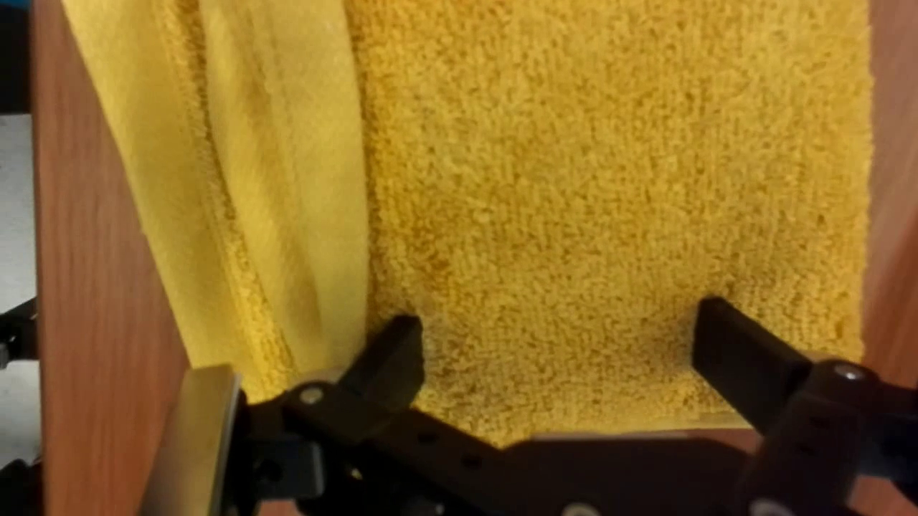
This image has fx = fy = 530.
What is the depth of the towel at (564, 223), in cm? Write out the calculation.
Real span ≈ 19.5 cm
Edges: (141, 223), (868, 223)
Span in pixels = 868 - 141 = 727 px
Distance = focal length · real span / span in pixels = 530 · 19.5 / 727 = 14.2 cm
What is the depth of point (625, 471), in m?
0.087
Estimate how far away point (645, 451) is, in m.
0.093
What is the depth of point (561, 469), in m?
0.076
